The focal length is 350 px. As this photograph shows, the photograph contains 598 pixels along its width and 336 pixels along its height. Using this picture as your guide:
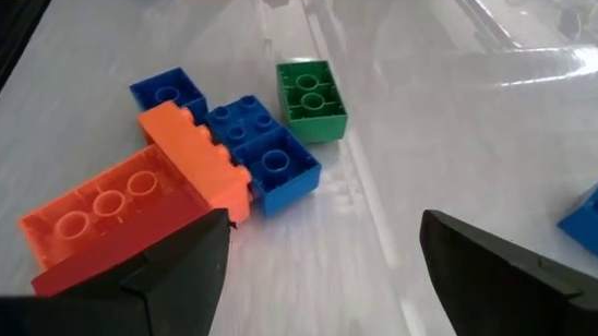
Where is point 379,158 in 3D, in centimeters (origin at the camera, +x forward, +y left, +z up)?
(20.1, -4.5, 0.5)

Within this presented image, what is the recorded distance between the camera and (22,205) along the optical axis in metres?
0.17

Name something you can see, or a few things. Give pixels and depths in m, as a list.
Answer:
- orange block (130,206): 0.153 m
- green block (312,99): 0.198 m

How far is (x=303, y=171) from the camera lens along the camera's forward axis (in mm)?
173

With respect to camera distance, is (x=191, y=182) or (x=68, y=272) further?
(x=191, y=182)

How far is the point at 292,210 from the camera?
0.584 feet

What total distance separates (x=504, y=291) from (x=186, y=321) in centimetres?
6.5

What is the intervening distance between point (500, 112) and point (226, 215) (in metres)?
0.20

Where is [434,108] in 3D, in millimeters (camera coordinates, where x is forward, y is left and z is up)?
(228, -87, 38)

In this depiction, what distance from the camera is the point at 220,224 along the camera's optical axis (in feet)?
0.30

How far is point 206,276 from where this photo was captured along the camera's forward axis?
8.3 cm

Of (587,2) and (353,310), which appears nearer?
(353,310)

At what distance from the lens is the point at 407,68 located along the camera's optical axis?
25.1 cm

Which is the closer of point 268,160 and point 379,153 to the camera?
point 268,160

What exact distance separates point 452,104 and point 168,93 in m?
0.18

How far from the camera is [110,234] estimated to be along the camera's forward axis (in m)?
0.13

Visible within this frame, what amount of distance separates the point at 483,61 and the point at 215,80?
0.637ft

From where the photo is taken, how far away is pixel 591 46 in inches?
10.99
